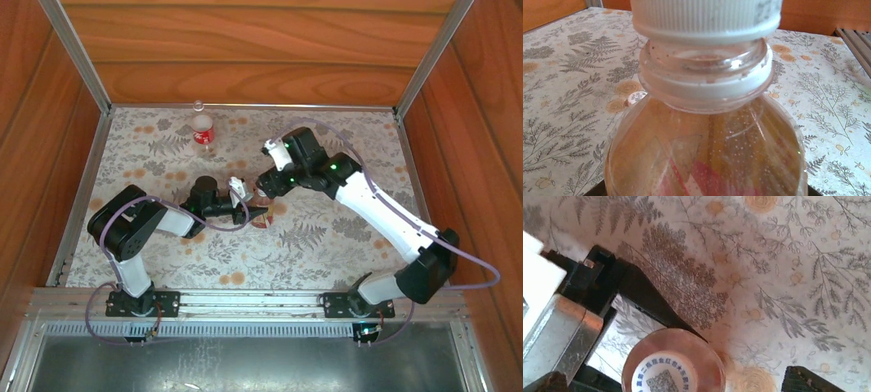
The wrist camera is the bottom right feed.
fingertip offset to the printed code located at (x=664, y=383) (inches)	left 0.2, down 0.9, forward 0.9
